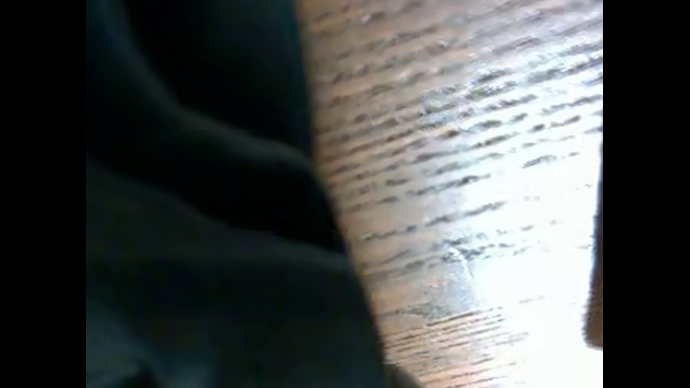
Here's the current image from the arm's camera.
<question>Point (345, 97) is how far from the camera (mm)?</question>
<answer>about 68 mm</answer>
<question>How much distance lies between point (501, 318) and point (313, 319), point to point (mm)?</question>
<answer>about 37 mm</answer>
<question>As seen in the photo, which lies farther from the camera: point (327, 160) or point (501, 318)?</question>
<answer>point (501, 318)</answer>
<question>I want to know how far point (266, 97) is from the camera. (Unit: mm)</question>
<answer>about 61 mm</answer>
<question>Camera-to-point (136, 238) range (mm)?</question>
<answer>about 67 mm</answer>
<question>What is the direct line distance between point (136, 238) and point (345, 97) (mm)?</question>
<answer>about 36 mm</answer>
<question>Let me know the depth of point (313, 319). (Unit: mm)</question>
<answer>about 78 mm</answer>
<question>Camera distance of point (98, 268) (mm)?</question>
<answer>about 69 mm</answer>
